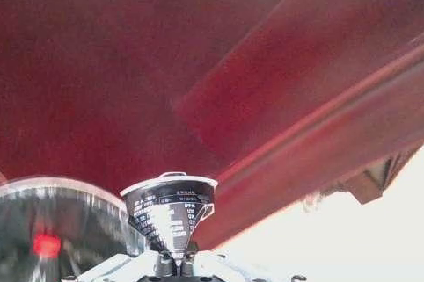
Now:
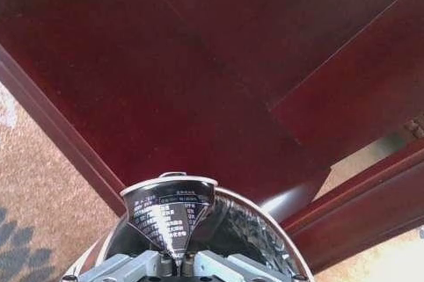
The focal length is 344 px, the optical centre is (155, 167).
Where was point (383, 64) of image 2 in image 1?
[269, 68]
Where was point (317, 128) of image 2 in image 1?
[217, 128]
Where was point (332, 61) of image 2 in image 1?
[226, 64]
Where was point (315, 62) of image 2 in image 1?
[212, 64]
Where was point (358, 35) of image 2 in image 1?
[247, 40]
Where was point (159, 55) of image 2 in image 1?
[60, 50]
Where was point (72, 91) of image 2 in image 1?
out of view
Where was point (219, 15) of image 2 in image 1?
[123, 13]
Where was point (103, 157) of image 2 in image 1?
out of view
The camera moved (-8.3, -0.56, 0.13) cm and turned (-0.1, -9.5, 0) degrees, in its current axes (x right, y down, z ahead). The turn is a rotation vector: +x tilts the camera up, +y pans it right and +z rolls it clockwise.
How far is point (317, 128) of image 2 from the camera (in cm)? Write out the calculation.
Same point in image 1: (217, 128)
Lens distortion: small
With the camera's turn undone = (217, 128) rotated by (0.1, 9.5, 0) degrees = (278, 126)
Shift in x = 278 - 317 = -39 px
Pixels from centre = 278 - 155 = 123 px
Depth = (focal length · move right - pixels from centre · move ahead) / shift = (344 · (-8.3) - 123 · 0.13) / (-39) = (-2855.2 - 15.99) / (-39) = -2871.19 / (-39) = 73.6 cm
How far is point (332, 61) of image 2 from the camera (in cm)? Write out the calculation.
Same point in image 1: (226, 64)
Lens distortion: small
With the camera's turn undone = (226, 64) rotated by (0.1, 9.5, 0) degrees = (288, 58)
Shift in x = 288 - 332 = -44 px
Pixels from centre = 288 - 155 = 133 px
Depth = (focal length · move right - pixels from centre · move ahead) / shift = (344 · (-8.3) - 133 · 0.13) / (-44) = (-2855.2 - 17.29) / (-44) = -2872.49 / (-44) = 65.3 cm
